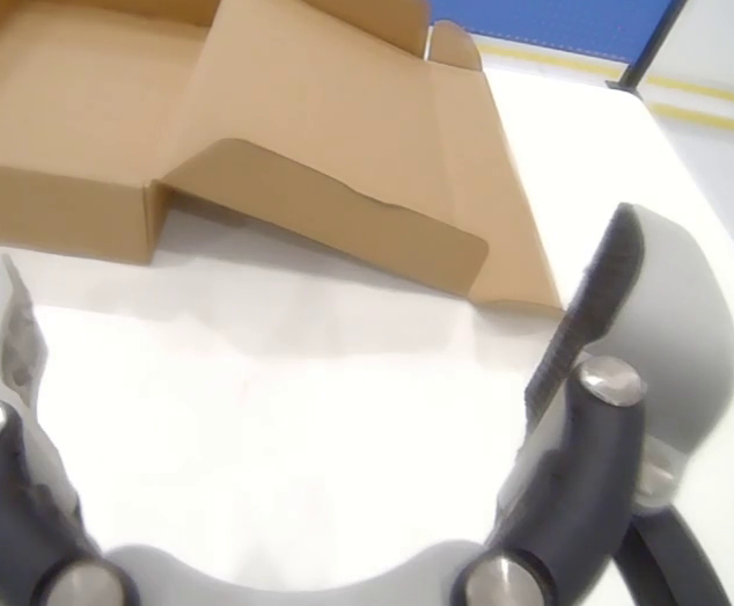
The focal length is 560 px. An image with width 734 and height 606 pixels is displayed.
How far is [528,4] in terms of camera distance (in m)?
2.254

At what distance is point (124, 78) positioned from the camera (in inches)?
17.19

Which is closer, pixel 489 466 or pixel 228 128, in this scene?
pixel 489 466

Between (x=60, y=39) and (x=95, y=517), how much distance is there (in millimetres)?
417

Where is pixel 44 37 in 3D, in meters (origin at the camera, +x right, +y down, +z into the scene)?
(-0.291, -0.235, 0.446)

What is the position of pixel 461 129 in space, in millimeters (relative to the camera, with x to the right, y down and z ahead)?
(80, -150, 485)

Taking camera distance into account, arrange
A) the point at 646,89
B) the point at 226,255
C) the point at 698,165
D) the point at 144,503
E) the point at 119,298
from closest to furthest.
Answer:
the point at 144,503 → the point at 119,298 → the point at 226,255 → the point at 698,165 → the point at 646,89

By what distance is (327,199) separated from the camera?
29.7cm

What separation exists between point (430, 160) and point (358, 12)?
7.73 inches

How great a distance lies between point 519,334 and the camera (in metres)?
0.365

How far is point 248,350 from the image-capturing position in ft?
1.024

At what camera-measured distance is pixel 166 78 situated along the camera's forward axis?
44.9cm

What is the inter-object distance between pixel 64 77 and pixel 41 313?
24.0 centimetres

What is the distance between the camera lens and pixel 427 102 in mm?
492

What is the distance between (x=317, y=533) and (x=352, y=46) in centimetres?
40.2

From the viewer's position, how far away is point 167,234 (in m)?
0.347

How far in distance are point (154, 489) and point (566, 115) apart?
0.497 meters

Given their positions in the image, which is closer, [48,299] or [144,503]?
[144,503]

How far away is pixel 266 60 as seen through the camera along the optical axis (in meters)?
0.399

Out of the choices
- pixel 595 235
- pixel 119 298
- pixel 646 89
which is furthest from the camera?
pixel 646 89

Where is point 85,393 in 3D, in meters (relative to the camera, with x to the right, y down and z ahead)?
(-0.144, 0.047, 0.275)

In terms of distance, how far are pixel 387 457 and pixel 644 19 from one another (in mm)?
2671

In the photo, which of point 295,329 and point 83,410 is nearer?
point 83,410
